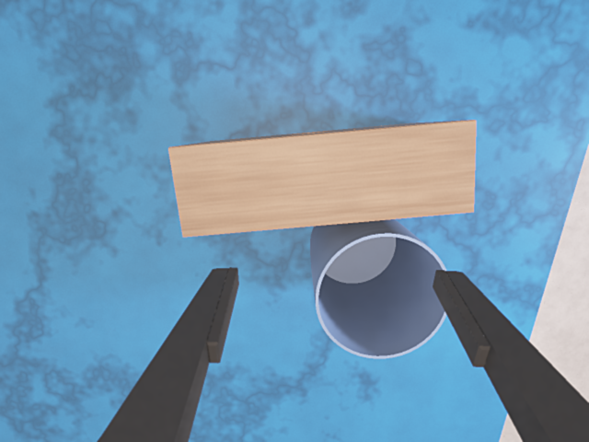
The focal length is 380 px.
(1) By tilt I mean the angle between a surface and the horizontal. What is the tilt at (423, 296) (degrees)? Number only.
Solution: 90
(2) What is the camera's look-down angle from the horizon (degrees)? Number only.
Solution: 76
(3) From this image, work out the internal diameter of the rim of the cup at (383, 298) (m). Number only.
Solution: 0.07
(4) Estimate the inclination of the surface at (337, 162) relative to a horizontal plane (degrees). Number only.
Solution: 0
